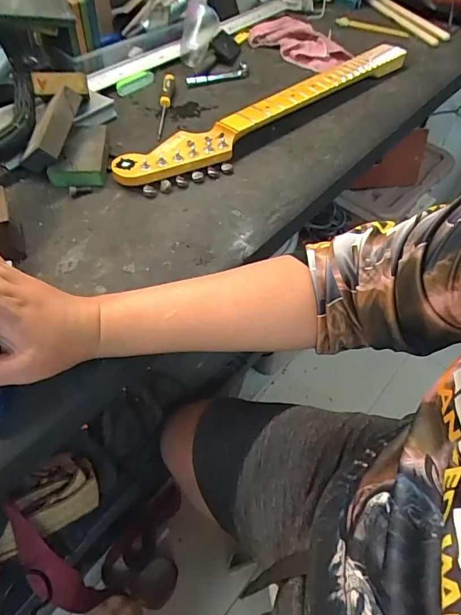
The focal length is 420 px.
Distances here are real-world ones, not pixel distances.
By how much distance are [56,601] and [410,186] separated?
1.268 metres

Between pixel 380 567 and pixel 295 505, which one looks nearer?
pixel 380 567

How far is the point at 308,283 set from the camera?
1.292 ft

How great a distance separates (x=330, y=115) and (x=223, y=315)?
49.9cm

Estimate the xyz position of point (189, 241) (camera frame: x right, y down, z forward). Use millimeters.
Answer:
(-51, -81, 523)

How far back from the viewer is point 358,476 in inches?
15.93

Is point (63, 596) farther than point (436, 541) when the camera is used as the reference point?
Yes

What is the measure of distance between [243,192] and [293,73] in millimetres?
382

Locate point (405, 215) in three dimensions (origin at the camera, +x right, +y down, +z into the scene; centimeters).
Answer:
(49.7, -26.1, 120.5)

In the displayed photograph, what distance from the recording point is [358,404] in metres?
1.214

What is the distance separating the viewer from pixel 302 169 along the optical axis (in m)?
0.636

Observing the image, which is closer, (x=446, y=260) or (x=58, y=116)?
(x=446, y=260)

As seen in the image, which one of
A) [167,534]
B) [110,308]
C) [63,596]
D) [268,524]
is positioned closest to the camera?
[110,308]

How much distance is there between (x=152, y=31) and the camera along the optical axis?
767mm

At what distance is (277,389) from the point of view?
1.199 meters

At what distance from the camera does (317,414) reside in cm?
58.9

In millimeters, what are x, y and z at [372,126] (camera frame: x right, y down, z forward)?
(235, -298, 700)

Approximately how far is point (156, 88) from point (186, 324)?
50.0 centimetres

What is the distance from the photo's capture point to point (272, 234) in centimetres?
54.5

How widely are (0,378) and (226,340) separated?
0.630 ft

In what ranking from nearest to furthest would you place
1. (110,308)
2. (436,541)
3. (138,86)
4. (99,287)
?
(436,541)
(110,308)
(99,287)
(138,86)

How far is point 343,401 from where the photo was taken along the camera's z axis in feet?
3.983

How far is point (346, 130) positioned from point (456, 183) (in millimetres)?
792
